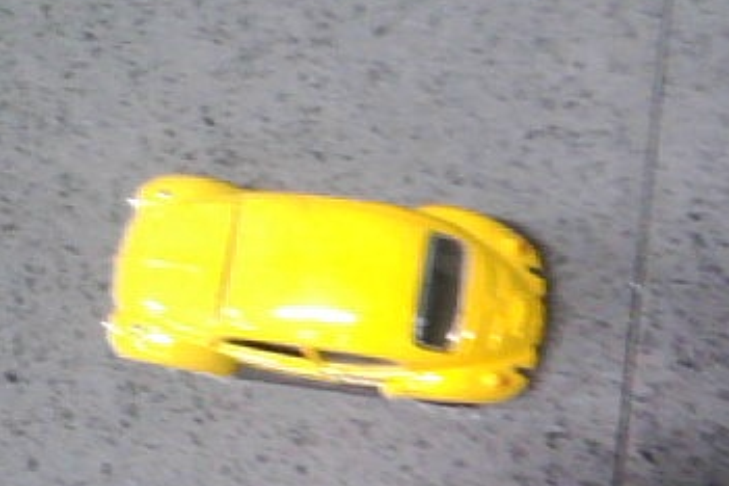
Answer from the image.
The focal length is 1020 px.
Input: width check, the yellow beetle at pixel (401,302) vs 66 millimetres: is it wider
Yes or no?
Output: No
Input: Report the longest visible dimension of the yellow beetle at pixel (401,302). Report lengths in mm. Don't use digits.
Output: One hundred three millimetres
